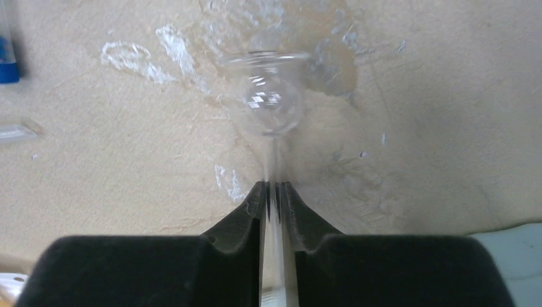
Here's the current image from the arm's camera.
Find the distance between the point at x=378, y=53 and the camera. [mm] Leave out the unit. 125
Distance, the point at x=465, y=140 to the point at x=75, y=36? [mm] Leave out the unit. 193
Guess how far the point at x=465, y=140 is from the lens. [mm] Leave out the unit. 144
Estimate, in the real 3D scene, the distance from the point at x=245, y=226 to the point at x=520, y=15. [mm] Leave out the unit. 146
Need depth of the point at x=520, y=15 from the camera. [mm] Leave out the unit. 119
